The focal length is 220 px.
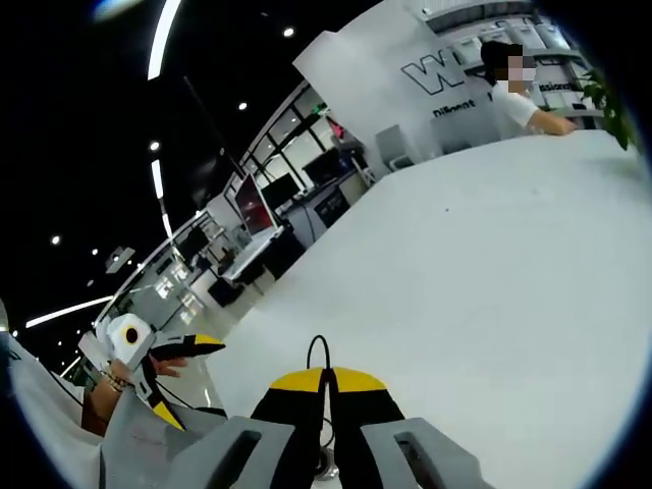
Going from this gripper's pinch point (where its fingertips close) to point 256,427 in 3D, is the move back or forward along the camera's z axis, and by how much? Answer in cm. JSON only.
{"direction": "back", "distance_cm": 7.8}

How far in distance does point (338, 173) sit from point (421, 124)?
1286mm

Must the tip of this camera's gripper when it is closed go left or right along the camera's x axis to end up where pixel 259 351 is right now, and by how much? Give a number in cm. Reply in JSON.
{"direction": "left", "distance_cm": 14.5}

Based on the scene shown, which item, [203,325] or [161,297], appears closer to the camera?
[203,325]

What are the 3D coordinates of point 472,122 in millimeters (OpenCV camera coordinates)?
(1239, -1196, 1255)

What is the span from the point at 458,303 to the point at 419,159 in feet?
7.21

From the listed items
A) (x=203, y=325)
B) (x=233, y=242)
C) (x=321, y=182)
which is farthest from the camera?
(x=233, y=242)

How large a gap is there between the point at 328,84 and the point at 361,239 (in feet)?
7.73

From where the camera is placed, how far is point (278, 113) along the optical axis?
117.83 inches

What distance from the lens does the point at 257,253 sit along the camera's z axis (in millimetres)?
699

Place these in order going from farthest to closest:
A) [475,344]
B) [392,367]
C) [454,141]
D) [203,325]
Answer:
1. [203,325]
2. [454,141]
3. [392,367]
4. [475,344]

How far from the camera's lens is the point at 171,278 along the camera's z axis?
429.0 centimetres

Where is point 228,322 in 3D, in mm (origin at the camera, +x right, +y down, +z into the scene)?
(-1447, 886, 2821)

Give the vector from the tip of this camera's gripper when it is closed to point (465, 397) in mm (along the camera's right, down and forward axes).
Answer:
(121, 62, 12)

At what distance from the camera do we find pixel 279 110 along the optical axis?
293.2cm

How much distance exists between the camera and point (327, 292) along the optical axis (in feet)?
1.45

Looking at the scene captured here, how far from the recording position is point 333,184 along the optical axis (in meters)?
2.28

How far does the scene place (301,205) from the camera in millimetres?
2245

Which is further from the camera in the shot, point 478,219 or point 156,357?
point 478,219

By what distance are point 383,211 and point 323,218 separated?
5.268 feet

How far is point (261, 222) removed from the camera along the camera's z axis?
0.80 m

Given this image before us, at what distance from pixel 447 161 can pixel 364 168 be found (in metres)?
1.82

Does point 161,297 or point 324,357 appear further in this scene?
point 161,297

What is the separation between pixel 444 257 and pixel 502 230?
0.12 meters

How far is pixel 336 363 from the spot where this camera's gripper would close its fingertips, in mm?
165

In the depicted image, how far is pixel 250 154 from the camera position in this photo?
407.8cm

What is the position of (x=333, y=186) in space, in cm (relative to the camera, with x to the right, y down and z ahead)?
(6.0, -82.3, 227.9)
